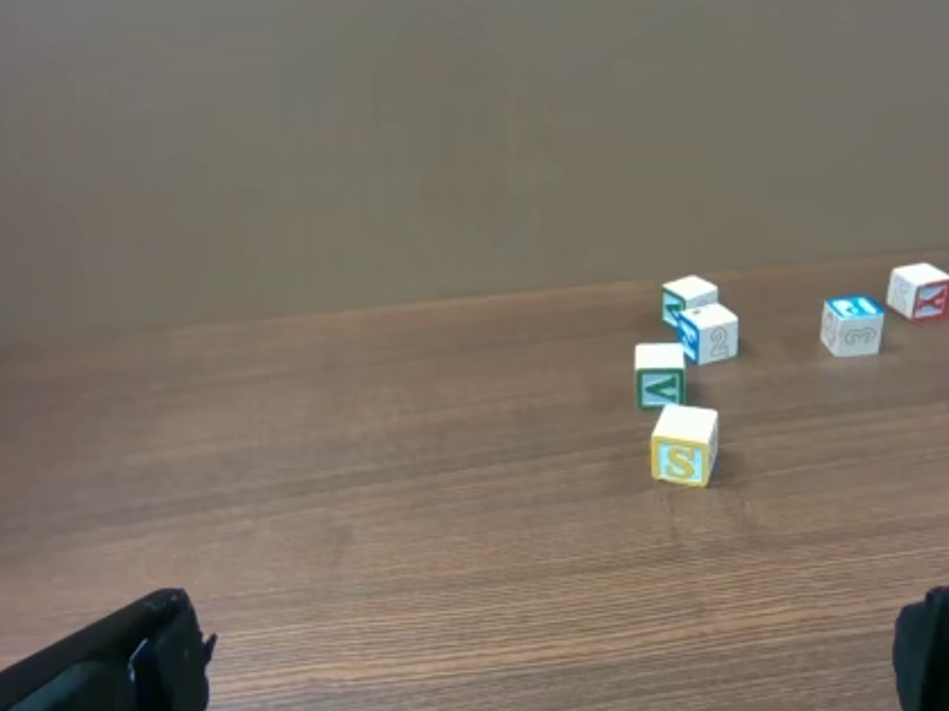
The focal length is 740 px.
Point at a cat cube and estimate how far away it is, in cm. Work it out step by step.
Location: (684, 435)
Opposite edges: (683, 407), (683, 482)
Apparent span = 482 − 407 = 75 px
Physical span ≈ 4.0 cm
Depth = focal length × physical span / apparent span = 740 × 4.0 / 75 = 39.5 cm
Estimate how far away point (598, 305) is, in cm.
59.1
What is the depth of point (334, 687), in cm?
29.8
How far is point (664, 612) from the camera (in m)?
0.318
